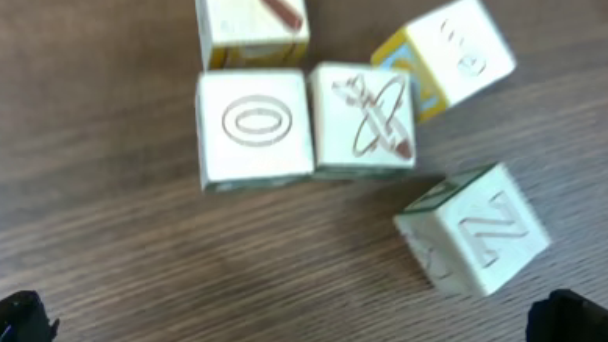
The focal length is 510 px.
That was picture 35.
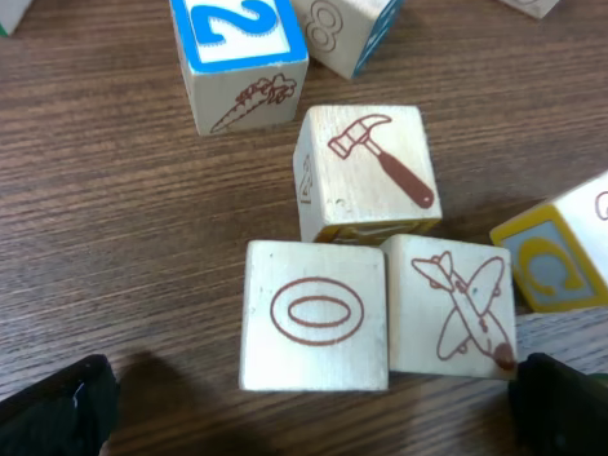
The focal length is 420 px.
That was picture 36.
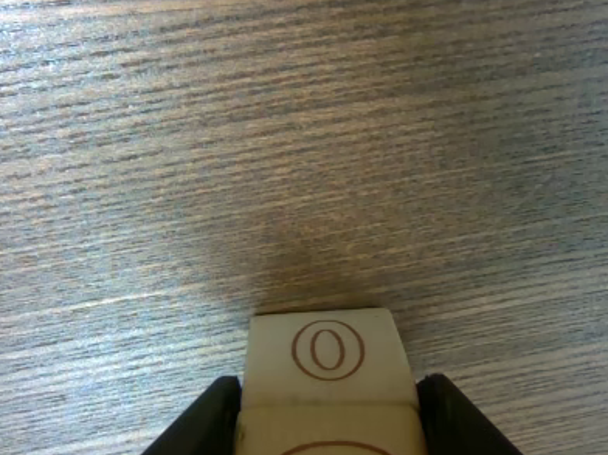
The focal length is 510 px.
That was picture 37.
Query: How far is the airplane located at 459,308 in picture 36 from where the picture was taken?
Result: 3.8 inches
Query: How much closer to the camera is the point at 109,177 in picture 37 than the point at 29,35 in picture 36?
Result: 1.2 inches
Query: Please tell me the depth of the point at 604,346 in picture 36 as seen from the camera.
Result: 5.2 inches
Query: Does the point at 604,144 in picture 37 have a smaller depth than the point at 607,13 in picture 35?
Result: Yes
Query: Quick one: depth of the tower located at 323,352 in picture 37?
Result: 3.7 inches
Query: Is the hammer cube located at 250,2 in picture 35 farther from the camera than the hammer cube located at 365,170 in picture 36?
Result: Yes
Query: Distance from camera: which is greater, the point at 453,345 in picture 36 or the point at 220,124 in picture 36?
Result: The point at 220,124 in picture 36
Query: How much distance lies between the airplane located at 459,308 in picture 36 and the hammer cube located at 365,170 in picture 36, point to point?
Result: 1.5 inches
